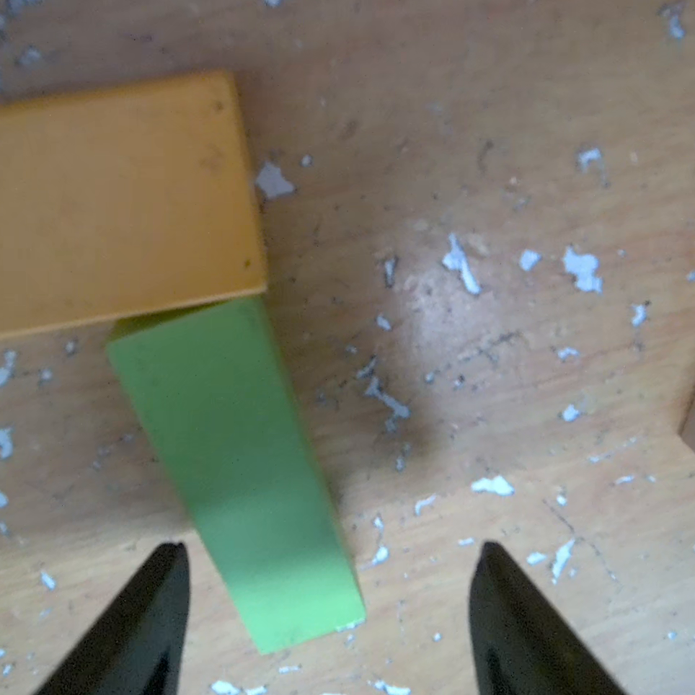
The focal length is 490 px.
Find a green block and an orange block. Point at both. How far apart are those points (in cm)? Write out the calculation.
Green block: at (241, 469), depth: about 8.4 cm
Orange block: at (8, 215), depth: about 6.6 cm
Gap in the image plane: about 4.8 cm
Depth gap = 8.4 - 6.6 = 1.8 cm
Distance = sqrt(gap in the image plane^2 + depth gap^2) = sqrt(4.8^2 + 1.8^2) = 5.1 cm
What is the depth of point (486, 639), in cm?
8.5
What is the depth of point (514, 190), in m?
0.086
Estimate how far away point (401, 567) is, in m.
0.118
